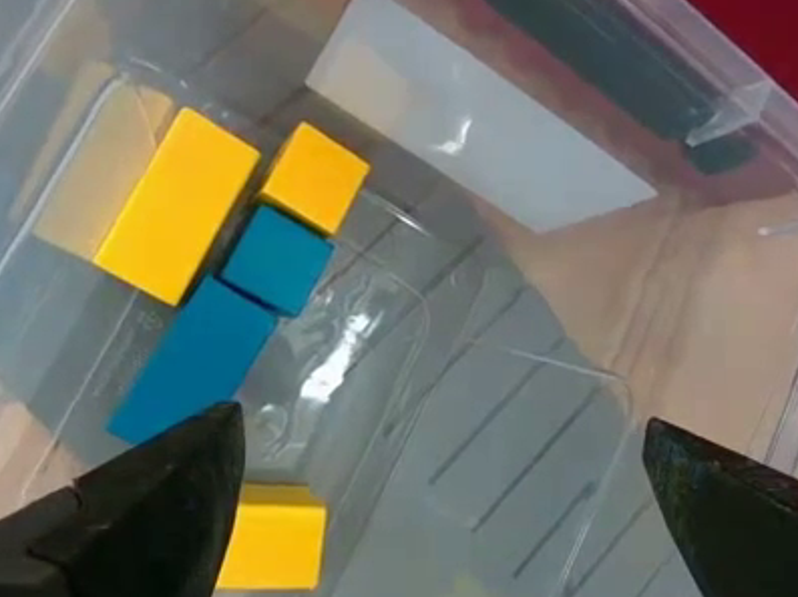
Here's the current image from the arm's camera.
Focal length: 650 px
Which direction should the yellow bar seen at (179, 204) be nudged, right or left, to bring it sideways toward the yellow cube seen at (318, 171) in the picture? right
Dragging the mouse pointer from the yellow cube seen at (318, 171) to the yellow bar in this image, which way would it move, right or left? left
